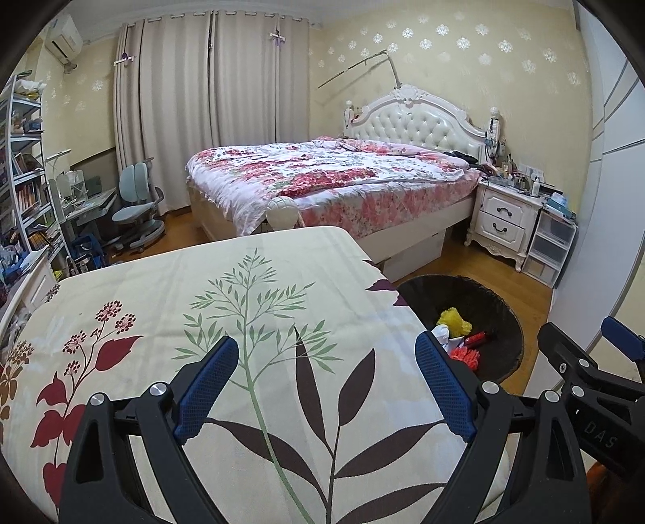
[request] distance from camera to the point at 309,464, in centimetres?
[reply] Roughly 14.8 centimetres from the viewpoint.
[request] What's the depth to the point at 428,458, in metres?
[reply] Roughly 0.147 metres.
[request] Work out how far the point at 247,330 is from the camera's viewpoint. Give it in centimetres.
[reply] I'd say 26.8 centimetres.
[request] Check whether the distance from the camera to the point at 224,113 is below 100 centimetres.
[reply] No
